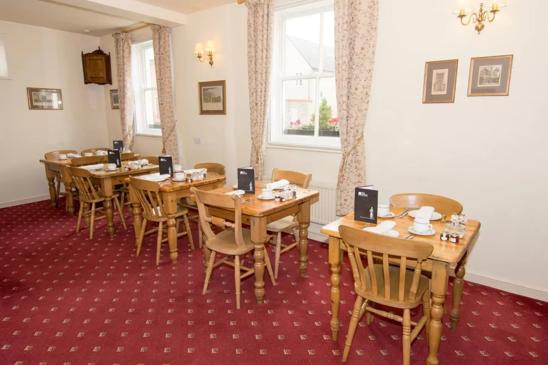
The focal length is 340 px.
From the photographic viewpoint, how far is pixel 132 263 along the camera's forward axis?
12.0 feet

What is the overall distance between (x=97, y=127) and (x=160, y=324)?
217 inches

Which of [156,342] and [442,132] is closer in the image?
[156,342]

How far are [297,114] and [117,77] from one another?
3928 millimetres

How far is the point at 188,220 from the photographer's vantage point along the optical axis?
4.23 m

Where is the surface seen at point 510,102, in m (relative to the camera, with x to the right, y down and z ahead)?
(1.98, -0.67, 2.86)

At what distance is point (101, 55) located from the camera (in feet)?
21.1

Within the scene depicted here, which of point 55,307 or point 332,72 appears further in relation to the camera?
point 332,72

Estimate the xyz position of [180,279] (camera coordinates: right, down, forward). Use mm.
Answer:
(-899, 935, 3309)

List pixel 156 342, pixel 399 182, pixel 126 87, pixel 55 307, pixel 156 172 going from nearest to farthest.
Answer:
pixel 156 342 < pixel 55 307 < pixel 399 182 < pixel 156 172 < pixel 126 87

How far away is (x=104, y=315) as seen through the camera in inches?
108

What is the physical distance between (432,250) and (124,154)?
5162mm

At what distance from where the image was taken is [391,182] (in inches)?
141

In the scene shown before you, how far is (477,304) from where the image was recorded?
9.41ft

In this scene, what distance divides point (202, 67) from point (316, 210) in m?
2.76

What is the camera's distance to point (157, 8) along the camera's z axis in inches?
188

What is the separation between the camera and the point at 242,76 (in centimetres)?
470

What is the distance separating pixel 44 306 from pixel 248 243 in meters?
1.78

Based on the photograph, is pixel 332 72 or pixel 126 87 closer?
pixel 332 72

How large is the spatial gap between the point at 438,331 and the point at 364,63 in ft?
8.42

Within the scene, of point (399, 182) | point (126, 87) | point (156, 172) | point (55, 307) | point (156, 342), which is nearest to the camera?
point (156, 342)

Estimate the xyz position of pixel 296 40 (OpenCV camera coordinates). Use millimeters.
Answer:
(293, -1819, 4387)

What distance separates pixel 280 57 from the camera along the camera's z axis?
14.6ft
